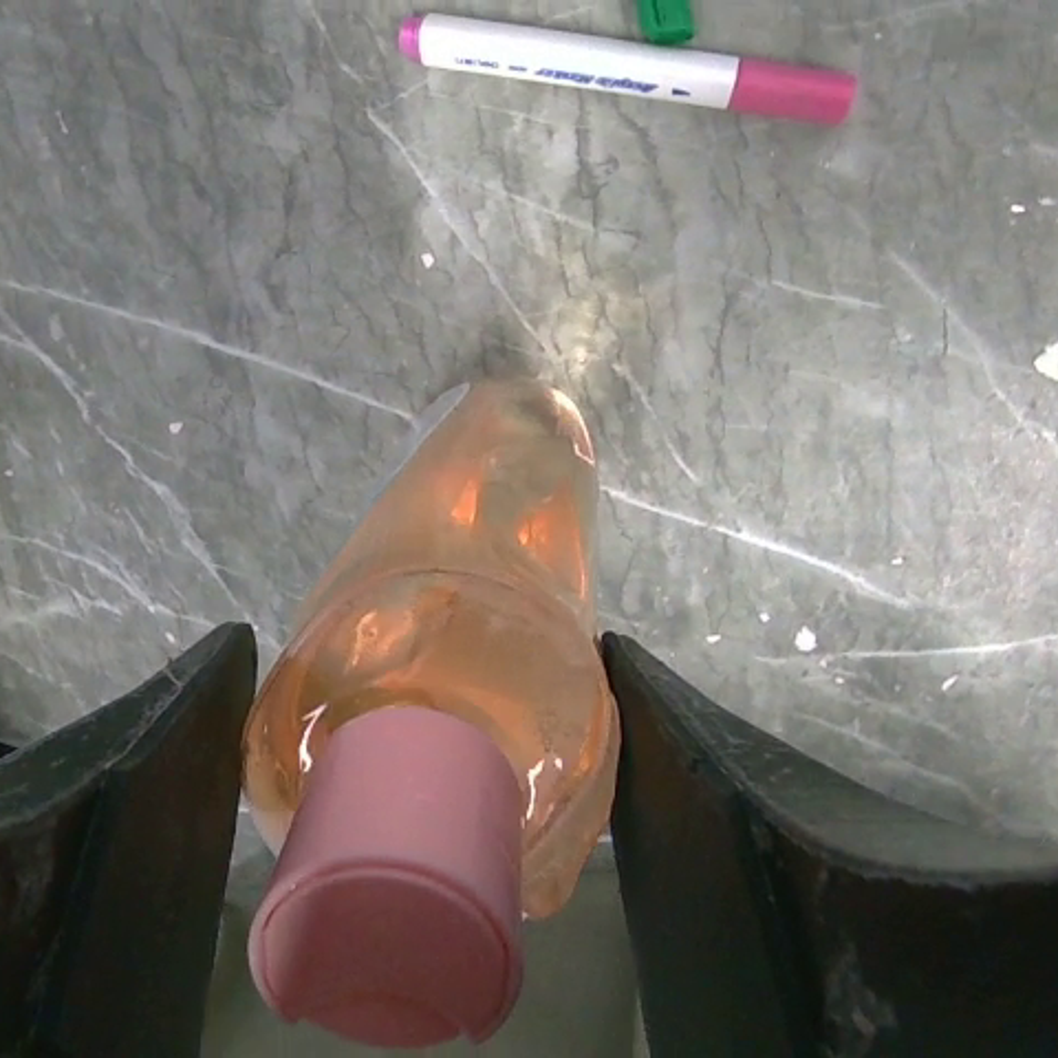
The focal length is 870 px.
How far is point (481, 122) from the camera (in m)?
0.250
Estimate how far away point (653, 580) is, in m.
0.286
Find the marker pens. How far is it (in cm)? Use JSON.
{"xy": [616, 62], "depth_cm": 23.0}
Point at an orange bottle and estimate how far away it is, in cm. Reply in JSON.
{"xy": [461, 598], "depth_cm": 12.4}
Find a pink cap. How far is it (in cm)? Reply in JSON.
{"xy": [391, 929], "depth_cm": 9.1}
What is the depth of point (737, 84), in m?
0.225
